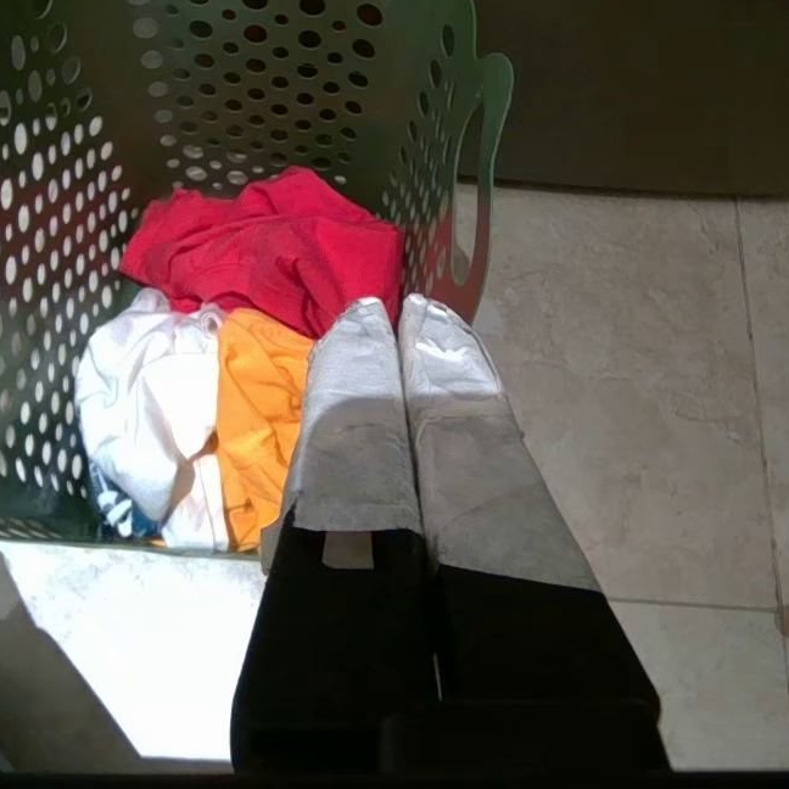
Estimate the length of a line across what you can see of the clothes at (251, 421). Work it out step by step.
Real size ≈ 17.0 cm
Endpoints: (230, 549), (269, 317)
Apparent size = sqrt((269 - 230)^2 + (549 - 317)^2) = 235 px
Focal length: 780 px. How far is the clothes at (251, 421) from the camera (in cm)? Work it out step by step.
Distance = focal length * real size / apparent size = 780 * 17.0 / 235 = 56.4 cm
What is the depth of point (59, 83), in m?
0.515
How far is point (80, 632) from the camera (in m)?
0.609
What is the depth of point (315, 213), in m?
0.629
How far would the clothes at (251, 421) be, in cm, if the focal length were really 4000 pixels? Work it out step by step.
Distance = focal length * real size / apparent size = 4000 * 17.0 / 235 = 289.4 cm
